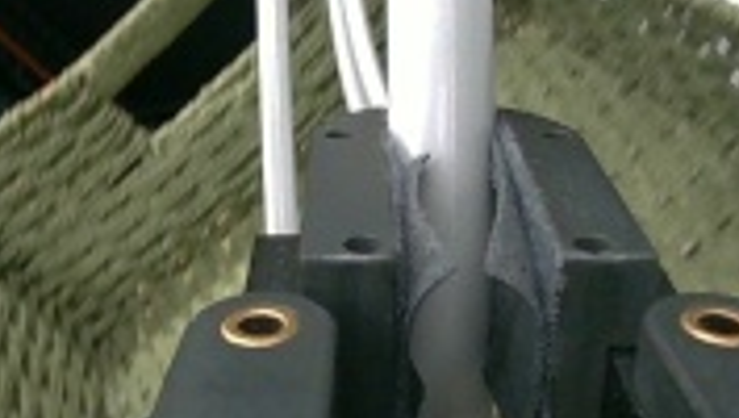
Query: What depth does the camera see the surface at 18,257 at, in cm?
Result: 38.6 centimeters
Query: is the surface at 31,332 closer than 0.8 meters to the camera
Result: Yes
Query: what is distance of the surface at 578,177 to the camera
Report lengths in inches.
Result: 3.8 inches
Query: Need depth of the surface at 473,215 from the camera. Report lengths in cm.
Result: 10.6 centimeters
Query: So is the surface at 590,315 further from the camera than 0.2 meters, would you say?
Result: No
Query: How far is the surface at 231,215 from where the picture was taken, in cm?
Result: 41.0 centimeters
